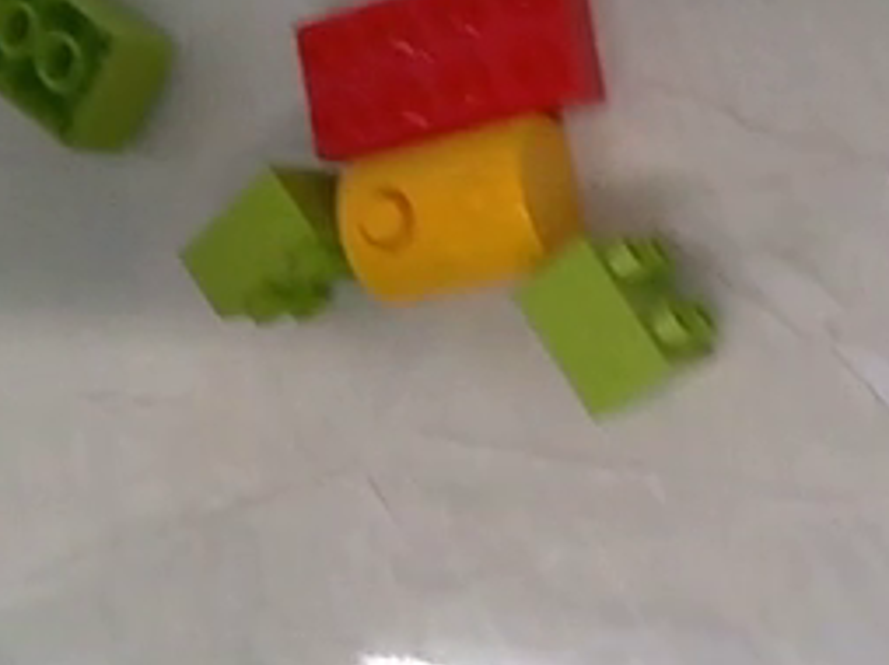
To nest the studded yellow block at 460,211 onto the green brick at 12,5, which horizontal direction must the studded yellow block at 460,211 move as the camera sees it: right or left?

Left

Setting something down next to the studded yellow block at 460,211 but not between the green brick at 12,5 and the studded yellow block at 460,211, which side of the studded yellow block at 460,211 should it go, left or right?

Right

